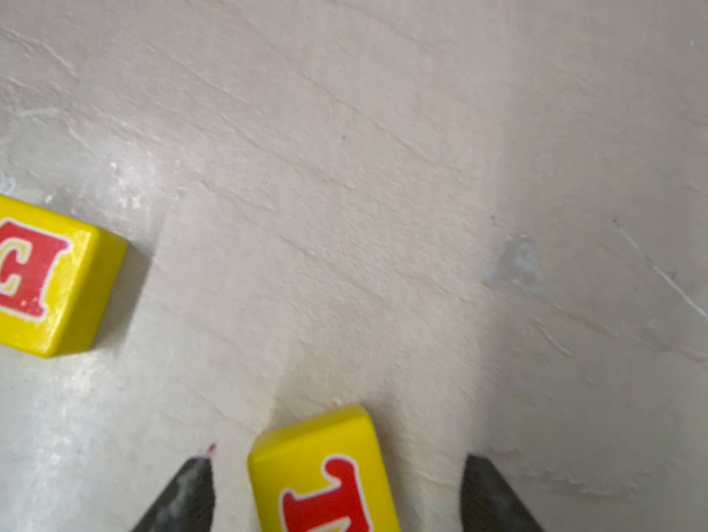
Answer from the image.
Robot, how far up or down in your own frame do you need to shift to line up with the printed block at [36, 264], in inches? Format: JSON Use signs: + is up. -> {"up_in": 1.2}
How far does the hand need to go straight ahead to be even with the printed block at [36, 264], in inches? Format: JSON -> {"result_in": 1.3}
The gripper needs to line up with the printed block at [36, 264]; what side-to-side move does that take, in inches? Format: JSON Positive means left. -> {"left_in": 2.6}
